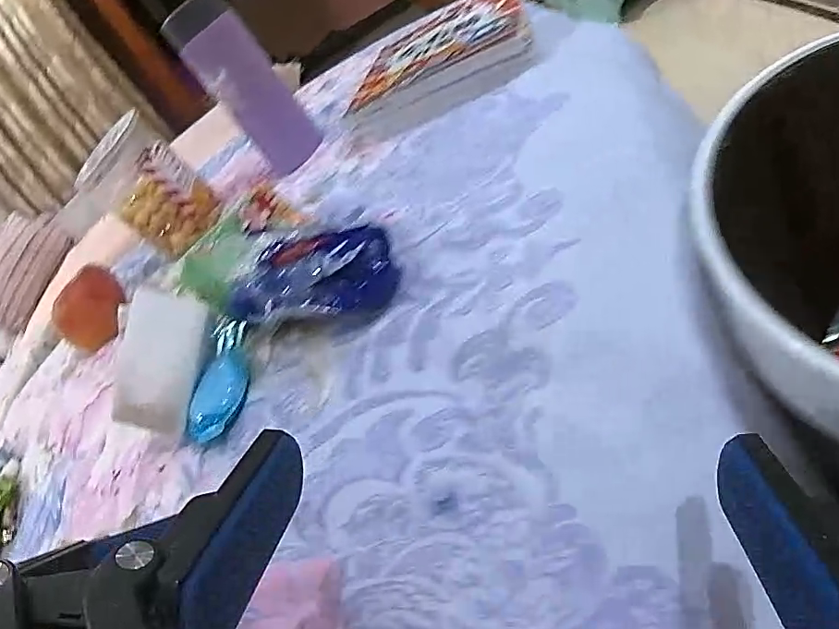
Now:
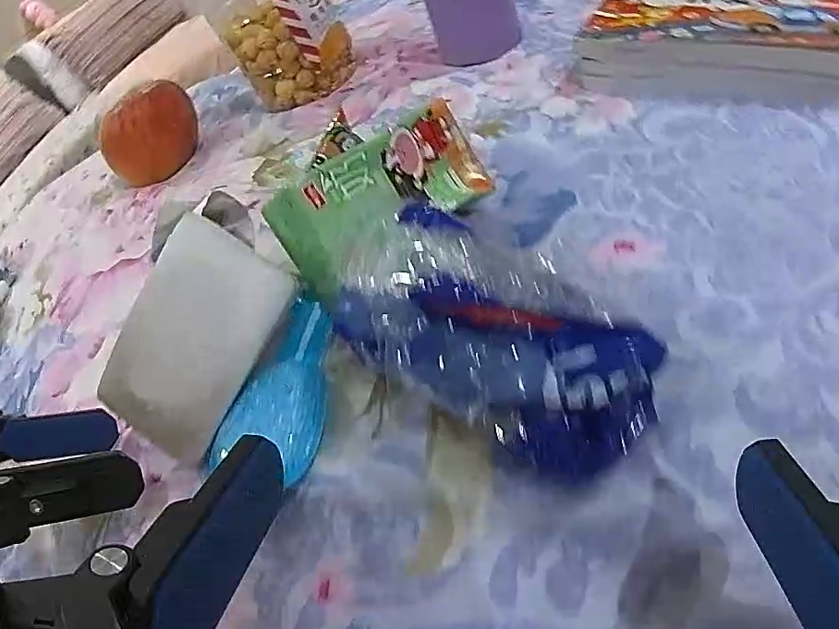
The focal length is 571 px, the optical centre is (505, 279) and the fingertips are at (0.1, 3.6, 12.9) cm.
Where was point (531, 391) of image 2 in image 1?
[319, 271]
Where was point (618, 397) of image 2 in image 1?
[361, 253]
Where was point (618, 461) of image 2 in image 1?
[391, 300]
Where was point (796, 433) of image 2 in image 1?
[476, 242]
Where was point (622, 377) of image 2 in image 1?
[362, 245]
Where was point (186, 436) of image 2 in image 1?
[171, 417]
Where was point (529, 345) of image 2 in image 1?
[315, 254]
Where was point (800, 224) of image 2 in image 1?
[487, 153]
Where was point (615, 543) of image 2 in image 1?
[398, 336]
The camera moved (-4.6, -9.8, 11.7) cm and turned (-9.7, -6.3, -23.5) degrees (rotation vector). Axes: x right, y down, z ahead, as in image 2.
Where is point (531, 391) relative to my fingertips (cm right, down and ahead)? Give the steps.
Same point in image 1: (319, 271)
Lens distortion: small
Corrected for the turn = (319, 271) rotated by (9.7, 6.3, 23.5) degrees = (419, 116)
Disparity in y = 116 - 391 = -275 px
Pixels from centre = 116 - 279 = -163 px
Depth = (focal length * move down - pixels from centre * move ahead) / disparity = (571 * (-9.8) - (-163) * 11.7) / (-275) = (-5595.8 - (-1907.1)) / (-275) = -3688.7 / (-275) = 13.4 cm
Right of the camera = (x - centre x) * depth / focal length = (531 - 505) * 13.4 / 571 = 0.6 cm
Down from the camera = (y - centre y) * depth / focal length = (391 - 279) * 13.4 / 571 = 2.6 cm
Offset = (right, down, depth) - fingertips = (0.6, 2.6, 13.4) - (0.1, 3.6, 12.9) = (0.5, -1.0, 0.5) cm
Between the fingers? maybe
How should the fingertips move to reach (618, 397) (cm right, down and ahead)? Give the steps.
Same point in image 1: (361, 253)
Lens distortion: small
Corrected for the turn = (361, 253) rotated by (9.7, 6.3, 23.5) degrees = (463, 115)
Disparity in y = 115 - 397 = -282 px
Pixels from centre = 115 - 279 = -164 px
Depth = (focal length * move down - pixels from centre * move ahead) / disparity = (571 * (-9.8) - (-164) * 11.7) / (-282) = (-5595.8 - (-1918.8)) / (-282) = -3677 / (-282) = 13.0 cm
Right of the camera = (x - centre x) * depth / focal length = (618 - 505) * 13.0 / 571 = 2.6 cm
Down from the camera = (y - centre y) * depth / focal length = (397 - 279) * 13.0 / 571 = 2.7 cm
Offset = (right, down, depth) - fingertips = (2.6, 2.7, 13.0) - (0.1, 3.6, 12.9) = (2.5, -0.9, 0.1) cm
Between the fingers? maybe
